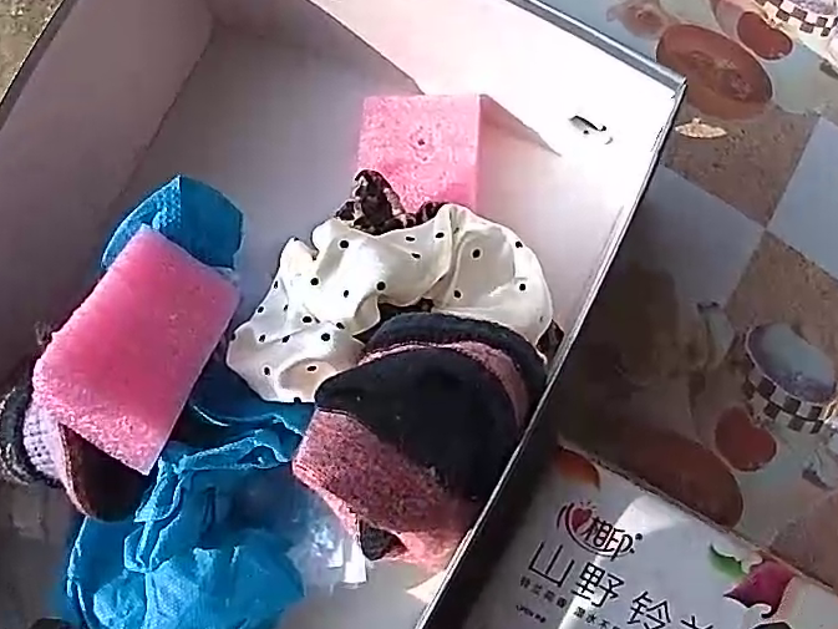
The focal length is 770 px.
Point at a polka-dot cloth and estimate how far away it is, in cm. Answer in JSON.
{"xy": [402, 290], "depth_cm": 22.1}
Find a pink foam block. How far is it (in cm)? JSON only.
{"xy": [135, 359], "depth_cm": 21.5}
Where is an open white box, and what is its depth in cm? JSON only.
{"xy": [4, 253], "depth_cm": 25.6}
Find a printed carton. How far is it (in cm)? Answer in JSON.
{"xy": [651, 614], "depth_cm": 21.7}
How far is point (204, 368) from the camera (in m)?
0.24
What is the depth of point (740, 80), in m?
0.28
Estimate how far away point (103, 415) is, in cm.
20.6
